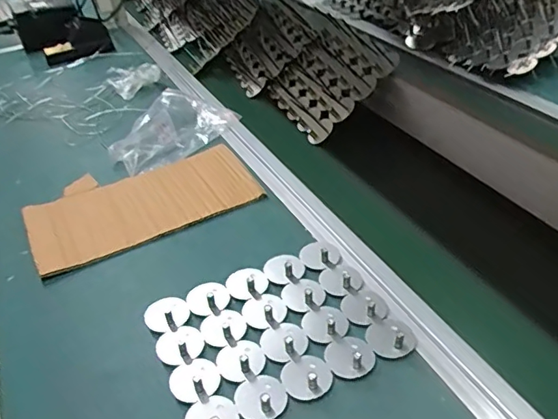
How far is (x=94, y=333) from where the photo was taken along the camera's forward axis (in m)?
0.514

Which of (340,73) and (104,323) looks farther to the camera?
(340,73)

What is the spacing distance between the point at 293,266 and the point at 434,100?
382 mm

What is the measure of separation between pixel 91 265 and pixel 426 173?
1.766ft

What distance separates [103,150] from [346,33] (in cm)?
45.2

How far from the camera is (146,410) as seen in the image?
43.8 centimetres

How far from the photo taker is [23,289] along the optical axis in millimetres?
579

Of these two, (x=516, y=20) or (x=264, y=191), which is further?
(x=516, y=20)

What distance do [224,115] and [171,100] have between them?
0.096 m

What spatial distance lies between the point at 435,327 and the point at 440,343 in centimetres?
1.9

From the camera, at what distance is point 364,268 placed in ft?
1.848

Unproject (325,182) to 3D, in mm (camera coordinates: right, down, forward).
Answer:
(79, -45, 860)

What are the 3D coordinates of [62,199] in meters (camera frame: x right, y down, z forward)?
(-0.304, -0.013, 0.714)

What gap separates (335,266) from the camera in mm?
564

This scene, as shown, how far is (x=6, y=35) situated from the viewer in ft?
4.167

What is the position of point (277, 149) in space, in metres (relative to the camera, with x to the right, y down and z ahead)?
(-0.004, -0.102, 0.875)

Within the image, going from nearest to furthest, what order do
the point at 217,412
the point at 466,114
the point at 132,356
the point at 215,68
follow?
the point at 217,412
the point at 132,356
the point at 466,114
the point at 215,68

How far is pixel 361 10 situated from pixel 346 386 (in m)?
1.113

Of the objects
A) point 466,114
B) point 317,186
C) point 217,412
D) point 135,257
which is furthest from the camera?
point 317,186

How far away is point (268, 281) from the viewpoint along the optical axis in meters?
0.554

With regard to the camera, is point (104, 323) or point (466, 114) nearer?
point (104, 323)

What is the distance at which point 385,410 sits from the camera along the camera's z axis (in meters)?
0.422

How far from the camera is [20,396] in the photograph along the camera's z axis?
18.46 inches
